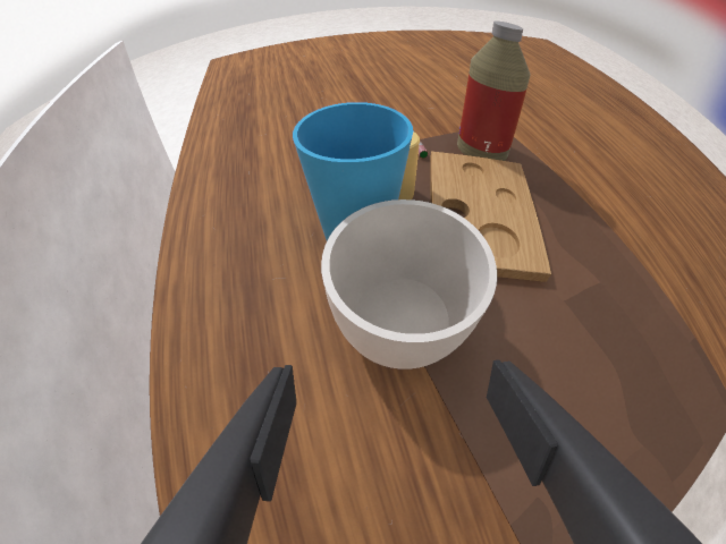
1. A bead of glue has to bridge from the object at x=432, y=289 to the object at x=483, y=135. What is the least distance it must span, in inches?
7 inches
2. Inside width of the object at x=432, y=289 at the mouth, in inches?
3 inches
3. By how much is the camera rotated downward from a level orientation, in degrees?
54 degrees
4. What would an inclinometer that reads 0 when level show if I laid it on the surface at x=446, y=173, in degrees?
0 degrees
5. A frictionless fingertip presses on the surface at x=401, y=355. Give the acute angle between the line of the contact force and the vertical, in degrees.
87 degrees
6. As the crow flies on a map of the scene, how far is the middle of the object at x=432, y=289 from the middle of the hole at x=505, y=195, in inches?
7 inches
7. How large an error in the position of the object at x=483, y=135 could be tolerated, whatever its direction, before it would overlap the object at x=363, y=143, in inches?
5 inches
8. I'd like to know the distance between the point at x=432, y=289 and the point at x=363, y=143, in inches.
5 inches
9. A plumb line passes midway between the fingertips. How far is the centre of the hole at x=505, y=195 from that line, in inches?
10 inches
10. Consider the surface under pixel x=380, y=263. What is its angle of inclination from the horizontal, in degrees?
74 degrees
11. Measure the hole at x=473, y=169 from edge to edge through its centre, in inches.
1 inch
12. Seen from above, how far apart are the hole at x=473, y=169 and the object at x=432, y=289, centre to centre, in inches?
7 inches
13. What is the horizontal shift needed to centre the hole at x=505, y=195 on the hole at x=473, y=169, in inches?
2 inches
